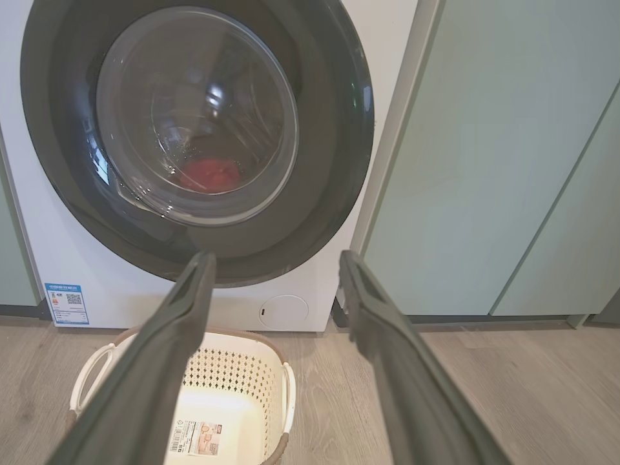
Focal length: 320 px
In the comparison between point [380, 56] and point [450, 298], the closer to the camera is point [380, 56].
Taking depth into account, the washing machine @ [101, 290] and point [429, 273] are 27.9 inches apart.
The camera is separated from the washing machine @ [101, 290] by 24.0 inches.
